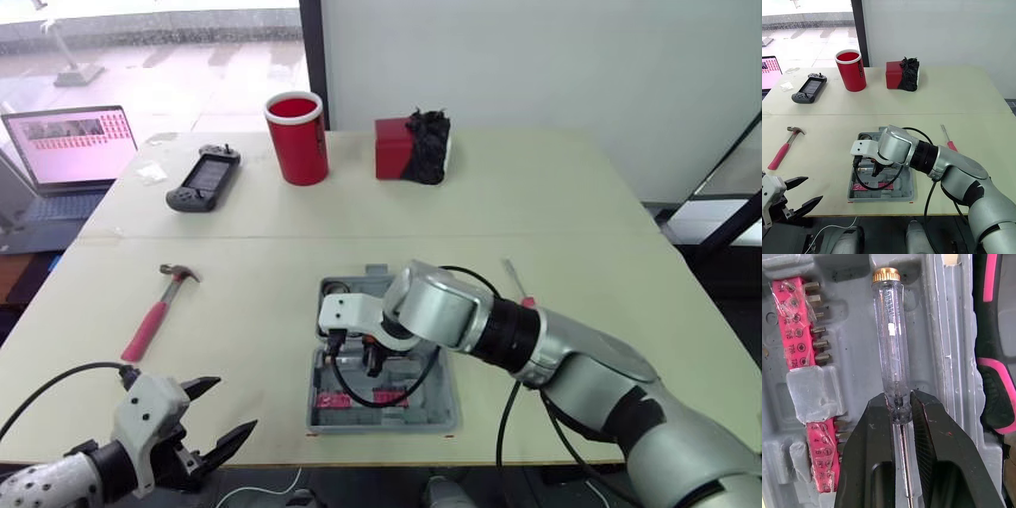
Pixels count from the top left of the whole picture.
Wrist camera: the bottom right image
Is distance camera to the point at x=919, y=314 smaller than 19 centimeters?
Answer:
Yes
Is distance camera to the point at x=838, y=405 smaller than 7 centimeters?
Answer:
No
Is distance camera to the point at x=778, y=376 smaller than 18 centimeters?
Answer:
Yes
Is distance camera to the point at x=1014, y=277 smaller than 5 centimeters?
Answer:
No
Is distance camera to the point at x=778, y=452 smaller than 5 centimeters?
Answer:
No
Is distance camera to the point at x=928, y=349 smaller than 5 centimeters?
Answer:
No
